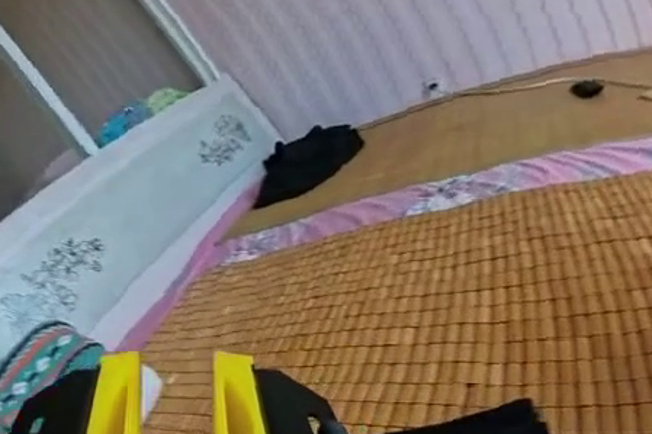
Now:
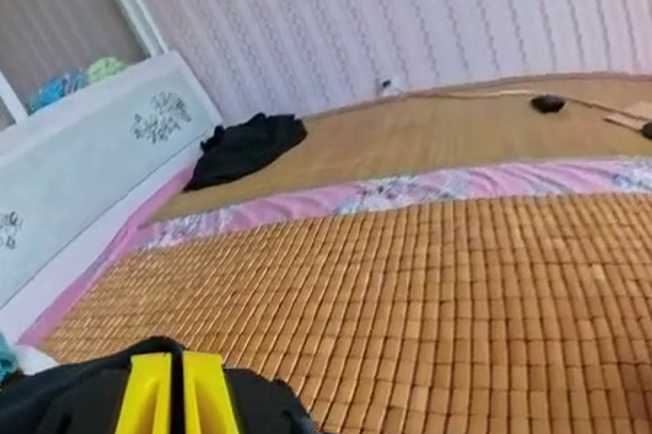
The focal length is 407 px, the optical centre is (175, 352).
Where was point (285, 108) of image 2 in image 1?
[339, 119]
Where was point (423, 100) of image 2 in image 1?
[469, 99]
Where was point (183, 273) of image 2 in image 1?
[264, 284]
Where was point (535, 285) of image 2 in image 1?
[590, 263]
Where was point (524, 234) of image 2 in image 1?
[577, 218]
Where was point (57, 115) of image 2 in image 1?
[127, 146]
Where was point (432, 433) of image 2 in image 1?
[509, 402]
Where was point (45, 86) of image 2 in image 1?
[110, 119]
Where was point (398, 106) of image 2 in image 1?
[447, 107]
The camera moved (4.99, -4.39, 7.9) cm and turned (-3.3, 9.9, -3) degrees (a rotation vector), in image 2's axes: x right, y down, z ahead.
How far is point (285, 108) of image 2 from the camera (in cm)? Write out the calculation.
Match in image 1: (339, 119)
Lens distortion: too large to triangulate
Depth by eye ≈ 210.7 cm
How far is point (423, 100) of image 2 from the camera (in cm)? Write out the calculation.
Match in image 1: (469, 99)
Lens distortion: too large to triangulate
Depth by eye ≈ 149.3 cm
